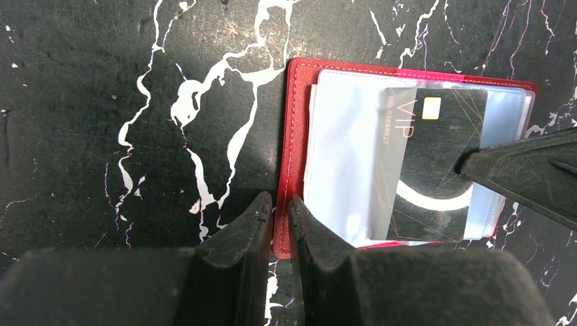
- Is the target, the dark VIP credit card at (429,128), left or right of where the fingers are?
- Right
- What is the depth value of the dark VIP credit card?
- 0.153 m
